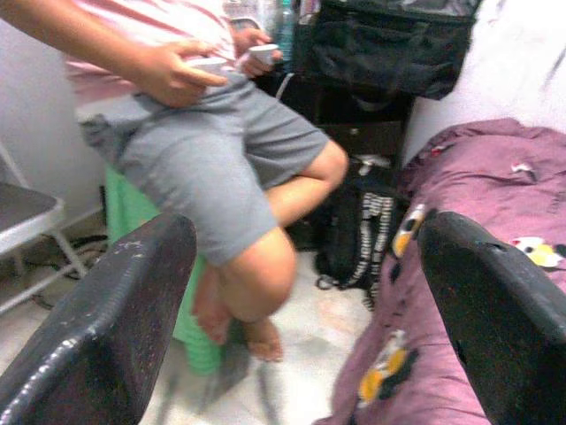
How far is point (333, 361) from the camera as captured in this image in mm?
983

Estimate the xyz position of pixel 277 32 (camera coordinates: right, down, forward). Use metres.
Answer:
(-0.031, -0.622, 1.231)

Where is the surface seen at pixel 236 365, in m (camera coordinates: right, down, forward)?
(-0.132, 0.408, 0.956)

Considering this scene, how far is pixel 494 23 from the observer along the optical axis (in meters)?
1.206

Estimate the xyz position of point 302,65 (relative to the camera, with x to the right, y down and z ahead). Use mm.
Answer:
(53, -470, 1138)

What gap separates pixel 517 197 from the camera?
0.999m

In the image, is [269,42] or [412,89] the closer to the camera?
[269,42]

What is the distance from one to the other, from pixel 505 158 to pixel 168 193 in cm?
107.5

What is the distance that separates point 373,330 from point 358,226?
0.377m

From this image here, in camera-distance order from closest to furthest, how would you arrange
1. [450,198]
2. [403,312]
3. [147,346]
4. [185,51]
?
[147,346] < [185,51] < [403,312] < [450,198]

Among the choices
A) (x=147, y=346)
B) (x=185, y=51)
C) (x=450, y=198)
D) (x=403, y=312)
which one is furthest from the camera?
(x=450, y=198)

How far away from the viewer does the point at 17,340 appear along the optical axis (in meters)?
0.934

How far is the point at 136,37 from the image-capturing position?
0.583 metres

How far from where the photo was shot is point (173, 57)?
0.529 m

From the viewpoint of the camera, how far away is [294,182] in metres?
0.885

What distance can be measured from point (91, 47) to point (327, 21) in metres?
0.735

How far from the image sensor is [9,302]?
81.9 centimetres

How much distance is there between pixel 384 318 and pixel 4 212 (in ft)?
3.002

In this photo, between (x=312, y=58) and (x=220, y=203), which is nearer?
(x=220, y=203)

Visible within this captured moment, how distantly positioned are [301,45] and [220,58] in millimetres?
691

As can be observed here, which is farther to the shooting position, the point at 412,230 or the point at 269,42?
the point at 412,230

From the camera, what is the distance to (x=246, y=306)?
61.3 cm

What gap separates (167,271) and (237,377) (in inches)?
37.25
